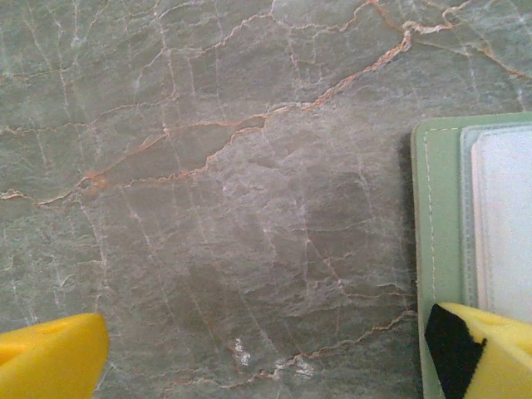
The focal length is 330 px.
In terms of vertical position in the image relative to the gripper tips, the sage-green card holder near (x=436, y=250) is further up.
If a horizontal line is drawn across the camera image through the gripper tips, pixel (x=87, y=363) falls below it.
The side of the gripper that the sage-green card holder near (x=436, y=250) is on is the right.
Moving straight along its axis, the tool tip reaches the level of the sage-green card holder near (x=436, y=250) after 1.6cm.
